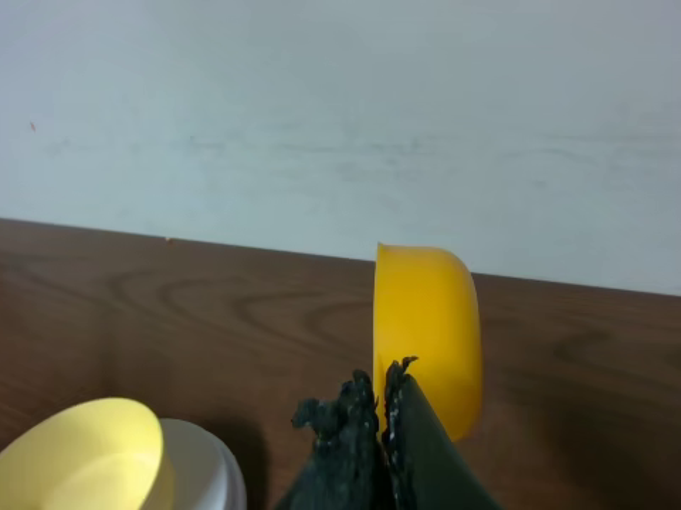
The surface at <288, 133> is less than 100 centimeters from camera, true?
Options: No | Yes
Yes
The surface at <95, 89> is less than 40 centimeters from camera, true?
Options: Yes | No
No
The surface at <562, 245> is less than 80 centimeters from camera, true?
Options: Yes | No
Yes
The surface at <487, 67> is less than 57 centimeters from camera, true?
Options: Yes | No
Yes
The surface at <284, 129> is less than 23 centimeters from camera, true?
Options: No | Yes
No
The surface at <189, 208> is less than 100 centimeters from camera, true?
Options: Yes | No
Yes
